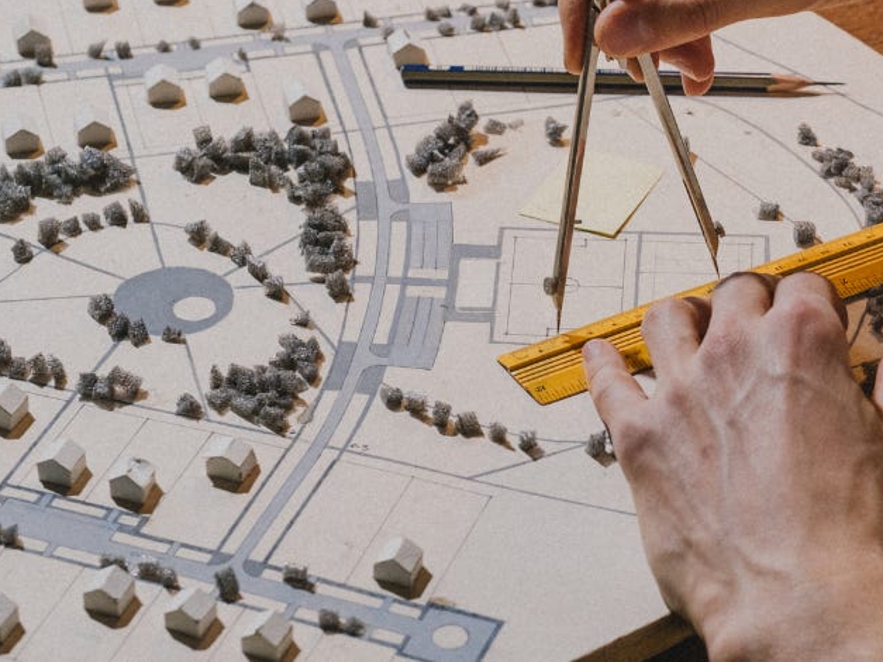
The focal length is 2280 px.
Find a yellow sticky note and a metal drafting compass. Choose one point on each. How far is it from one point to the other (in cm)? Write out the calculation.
Yellow sticky note: at (597, 193), depth ~ 89.2 cm
Metal drafting compass: at (585, 110), depth ~ 84.0 cm
Gap in the image plane ~ 3.3 cm
Depth gap = 89.2 - 84.0 = 5.2 cm
Straight-line distance = sqrt(gap in the image plane**2 + depth gap**2) = sqrt(3.3**2 + 5.2**2) = 6.2 cm
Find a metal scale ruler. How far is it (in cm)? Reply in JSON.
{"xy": [872, 254], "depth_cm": 87.0}
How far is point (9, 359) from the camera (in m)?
0.818
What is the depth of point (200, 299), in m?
0.845
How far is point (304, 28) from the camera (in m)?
0.964
